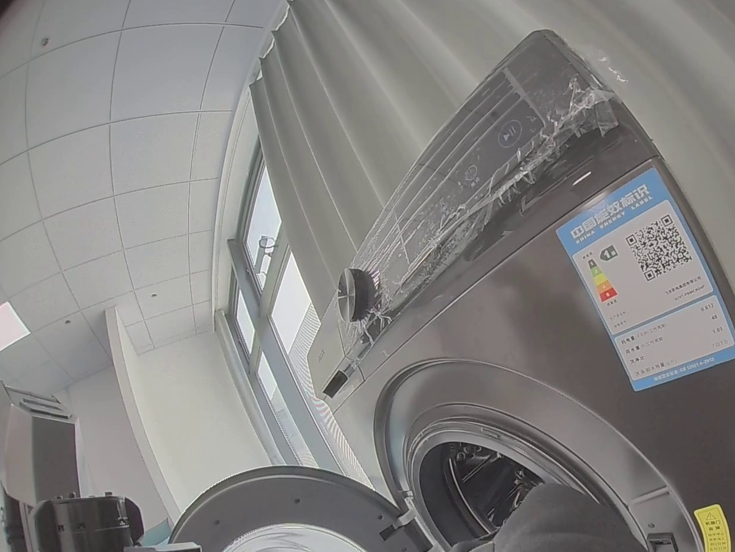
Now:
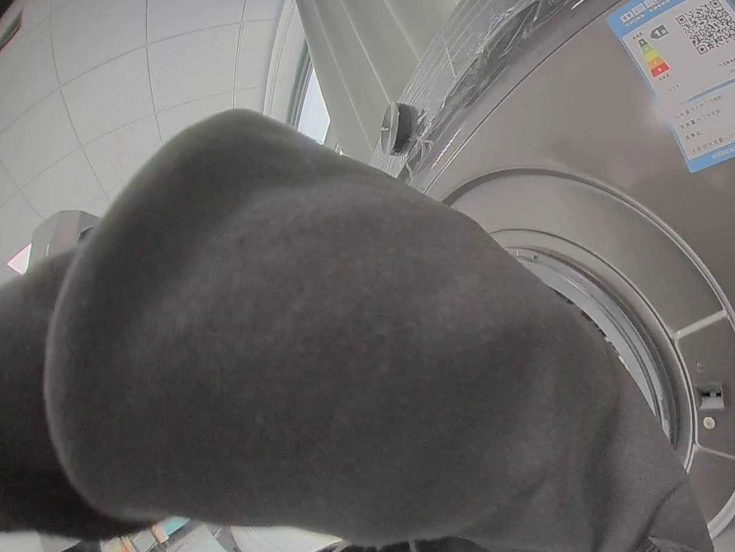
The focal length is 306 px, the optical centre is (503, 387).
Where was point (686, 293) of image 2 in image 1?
[633, 474]
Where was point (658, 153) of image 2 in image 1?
[604, 370]
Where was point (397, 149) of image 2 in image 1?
[356, 316]
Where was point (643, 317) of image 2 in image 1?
[598, 487]
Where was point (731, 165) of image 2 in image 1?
[670, 384]
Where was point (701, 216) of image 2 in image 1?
[644, 423]
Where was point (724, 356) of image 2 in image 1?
[669, 517]
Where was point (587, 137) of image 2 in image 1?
[539, 347]
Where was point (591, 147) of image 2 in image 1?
[543, 356]
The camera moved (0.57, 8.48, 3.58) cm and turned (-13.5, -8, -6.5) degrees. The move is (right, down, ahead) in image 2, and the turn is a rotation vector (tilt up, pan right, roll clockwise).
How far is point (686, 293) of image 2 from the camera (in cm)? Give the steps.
In image 1: (633, 474)
Lens distortion: too large to triangulate
Estimated depth ≈ 16.6 cm
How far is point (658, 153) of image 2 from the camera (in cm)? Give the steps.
In image 1: (604, 370)
Lens distortion: too large to triangulate
Estimated depth ≈ 13.2 cm
